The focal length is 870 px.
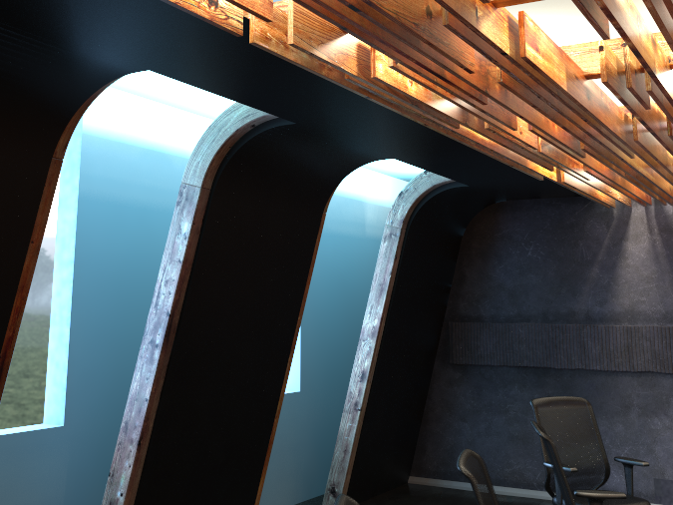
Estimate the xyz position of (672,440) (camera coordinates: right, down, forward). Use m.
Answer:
(3.23, 1.76, 9.09)

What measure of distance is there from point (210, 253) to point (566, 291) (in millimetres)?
4870

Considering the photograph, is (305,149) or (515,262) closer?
(305,149)

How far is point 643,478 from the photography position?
9197mm

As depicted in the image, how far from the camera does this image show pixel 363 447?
9008 millimetres

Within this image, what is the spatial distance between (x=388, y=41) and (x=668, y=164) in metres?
4.00

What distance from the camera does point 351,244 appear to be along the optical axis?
10.4m

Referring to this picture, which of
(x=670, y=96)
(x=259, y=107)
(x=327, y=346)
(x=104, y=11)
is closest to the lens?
(x=104, y=11)

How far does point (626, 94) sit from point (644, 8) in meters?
0.79

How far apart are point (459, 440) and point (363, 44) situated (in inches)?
269

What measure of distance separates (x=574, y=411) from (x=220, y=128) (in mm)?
3541

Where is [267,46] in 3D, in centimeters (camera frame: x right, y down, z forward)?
(-28, -85, 353)

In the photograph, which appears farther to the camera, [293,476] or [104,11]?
[293,476]

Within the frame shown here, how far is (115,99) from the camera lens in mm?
6752

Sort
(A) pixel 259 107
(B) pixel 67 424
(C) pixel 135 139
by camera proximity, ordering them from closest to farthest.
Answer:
1. (A) pixel 259 107
2. (B) pixel 67 424
3. (C) pixel 135 139

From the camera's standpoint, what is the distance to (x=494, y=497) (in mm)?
4462

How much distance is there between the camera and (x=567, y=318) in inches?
377

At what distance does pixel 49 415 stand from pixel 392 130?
316 centimetres

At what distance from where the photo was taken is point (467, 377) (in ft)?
33.0

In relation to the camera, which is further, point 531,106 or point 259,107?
point 259,107

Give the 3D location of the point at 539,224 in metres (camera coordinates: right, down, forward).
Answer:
(2.21, -0.33, 9.75)

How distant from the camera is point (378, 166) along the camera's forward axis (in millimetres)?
10617

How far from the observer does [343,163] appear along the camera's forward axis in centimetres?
686
